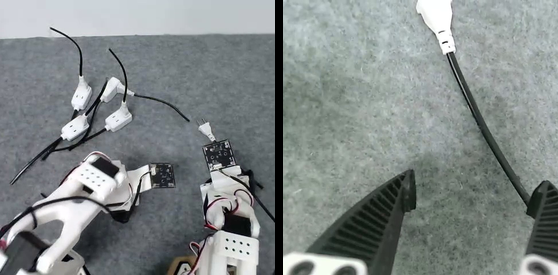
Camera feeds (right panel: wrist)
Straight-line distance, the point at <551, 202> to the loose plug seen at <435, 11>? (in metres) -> around 0.132m
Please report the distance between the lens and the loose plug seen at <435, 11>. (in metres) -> around 0.168m
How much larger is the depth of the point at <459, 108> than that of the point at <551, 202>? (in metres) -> around 0.060m
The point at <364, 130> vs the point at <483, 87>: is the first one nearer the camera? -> yes
